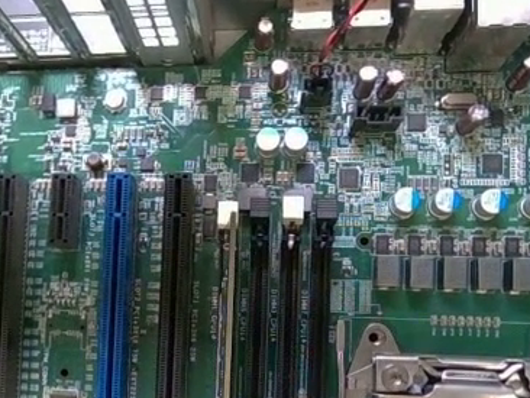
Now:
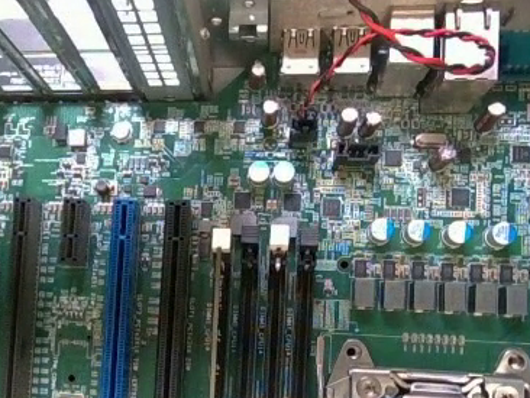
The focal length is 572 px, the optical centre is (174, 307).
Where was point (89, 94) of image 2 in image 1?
[78, 60]
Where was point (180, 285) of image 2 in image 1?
[182, 267]
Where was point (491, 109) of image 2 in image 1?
[528, 62]
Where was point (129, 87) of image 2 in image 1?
[123, 50]
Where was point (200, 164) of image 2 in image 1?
[202, 133]
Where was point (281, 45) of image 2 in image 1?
[290, 0]
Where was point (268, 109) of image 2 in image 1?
[278, 69]
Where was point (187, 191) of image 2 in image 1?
[188, 164]
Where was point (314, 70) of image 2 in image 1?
[328, 24]
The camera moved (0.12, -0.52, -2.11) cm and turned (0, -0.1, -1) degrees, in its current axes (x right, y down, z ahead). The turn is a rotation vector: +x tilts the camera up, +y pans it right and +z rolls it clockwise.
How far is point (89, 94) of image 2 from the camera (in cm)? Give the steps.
Same point in image 1: (78, 60)
Lens distortion: small
Without the rotation = (78, 60) rotated by (0, 0.1, 1) degrees = (83, 58)
Parallax in y = 58 − 94 = -36 px
Pixels from centre = 58 − 307 = -249 px
Depth = (focal length × move down − pixels from centre × move ahead) ÷ parallax = (572 × (-0.52) − (-249) × (-2.11)) ÷ (-36) = (-297.44 − 525.39) ÷ (-36) = -822.83 ÷ (-36) = 22.9 cm
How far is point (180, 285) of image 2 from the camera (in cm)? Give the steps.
Same point in image 1: (182, 267)
Lens distortion: small
Without the rotation = (182, 267) rotated by (0, 0.1, 1) degrees = (184, 267)
Parallax in y = 267 − 285 = -18 px
Pixels from centre = 267 − 307 = -40 px
Depth = (focal length × move down − pixels from centre × move ahead) ÷ parallax = (572 × (-0.52) − (-40) × (-2.11)) ÷ (-18) = (-297.44 − 84.4) ÷ (-18) = -381.84 ÷ (-18) = 21.2 cm
